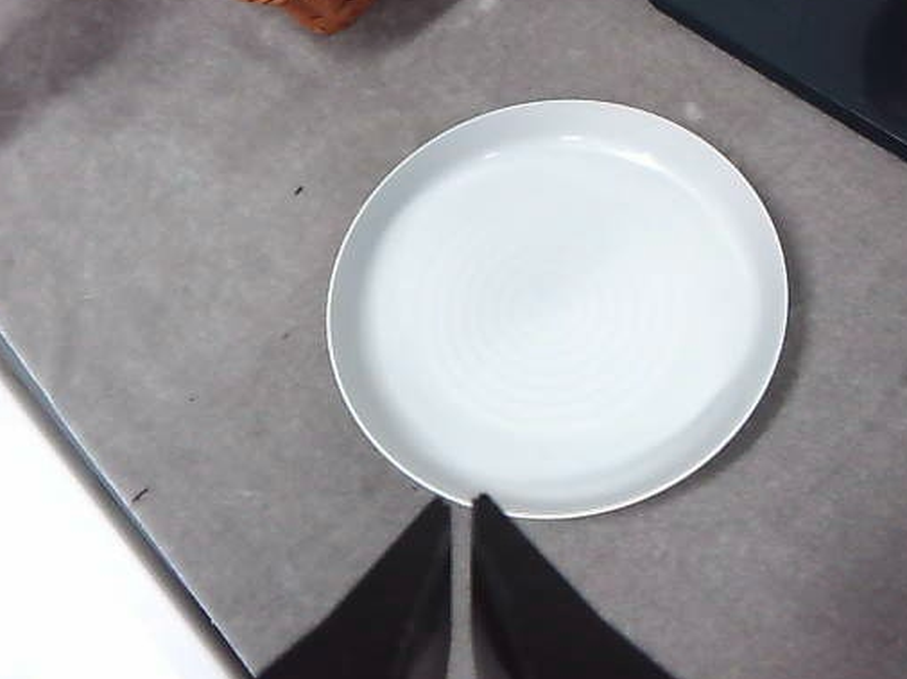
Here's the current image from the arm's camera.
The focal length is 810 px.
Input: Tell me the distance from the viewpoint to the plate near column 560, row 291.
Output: 0.343 m
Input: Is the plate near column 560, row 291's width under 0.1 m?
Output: no
